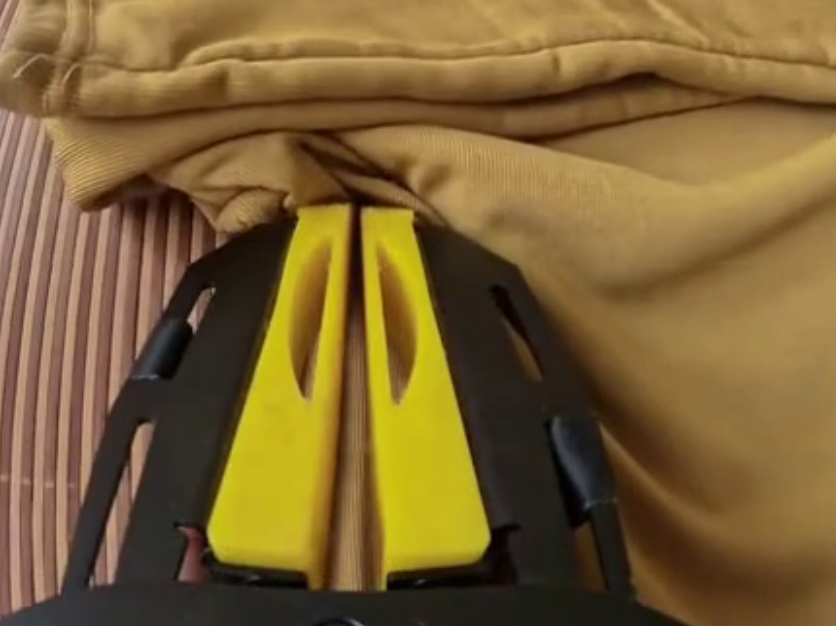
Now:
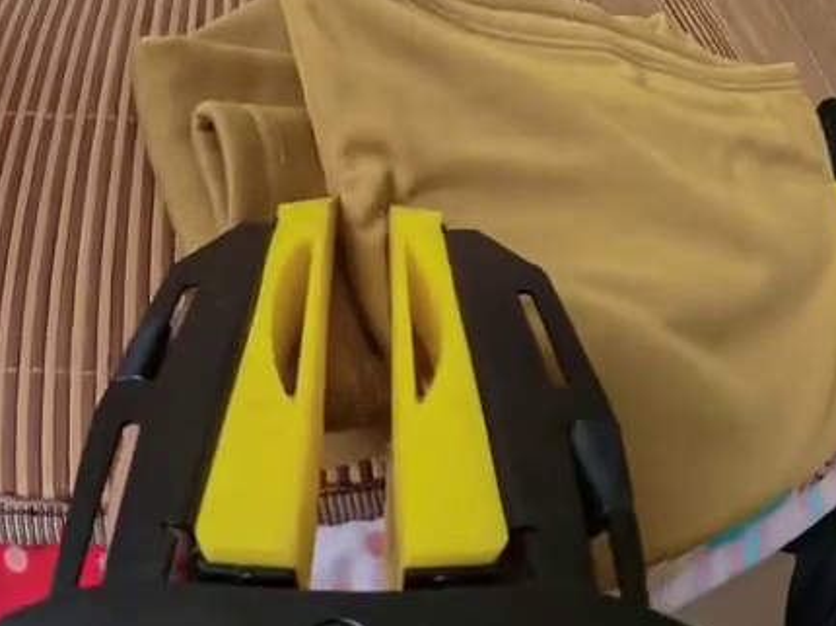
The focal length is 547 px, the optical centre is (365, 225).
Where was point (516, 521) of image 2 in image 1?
on the gripper
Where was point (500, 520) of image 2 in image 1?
on the gripper
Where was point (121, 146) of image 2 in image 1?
out of view
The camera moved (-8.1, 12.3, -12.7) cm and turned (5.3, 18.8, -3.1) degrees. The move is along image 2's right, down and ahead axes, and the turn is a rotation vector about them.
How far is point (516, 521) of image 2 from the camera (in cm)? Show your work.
Same point in image 1: it moves with the camera, so can't triangulate
Depth ≈ 6.4 cm
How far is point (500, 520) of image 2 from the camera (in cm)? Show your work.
Same point in image 1: it moves with the camera, so can't triangulate
Depth ≈ 6.5 cm
